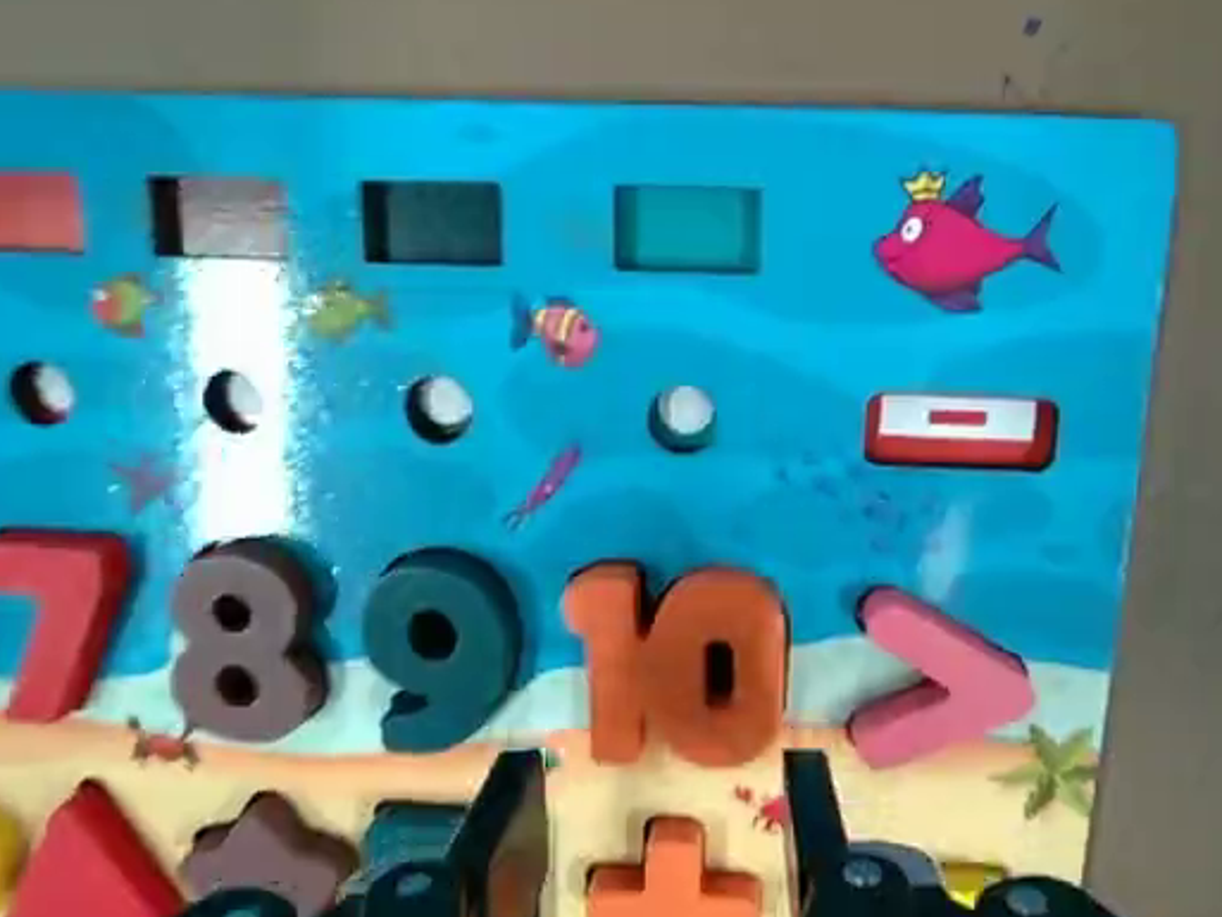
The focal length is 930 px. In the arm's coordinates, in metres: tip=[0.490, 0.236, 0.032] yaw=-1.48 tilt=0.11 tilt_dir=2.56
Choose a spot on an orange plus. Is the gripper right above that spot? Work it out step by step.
Orange plus: at (665, 899)
Where the gripper would land: (681, 740)
Error right in the image ≈ -0.004 m
Error up in the image ≈ -0.035 m
Image right, in the arm's axes = (cos(yaw), sin(yaw)) = (cos(-1.48), sin(-1.48)) = (0.091, -0.996)
Image up, in the arm's axes = (-sin(yaw), cos(yaw)) = (0.996, 0.091)
Move = error right * image right + error up * image up = -0.004 * (0.091, -0.996) + (-0.035) * (0.996, 0.091) = (-0.035, 0.001) m
Target = tip + move = (0.490, 0.236) + (-0.035, 0.001) = (0.455, 0.237) m
Distance to move = sqrt((-0.035)^2 + 0.001^2) = 0.035 m
Lined up (within 0.02 m)? 0.035 >= 0.02, so no
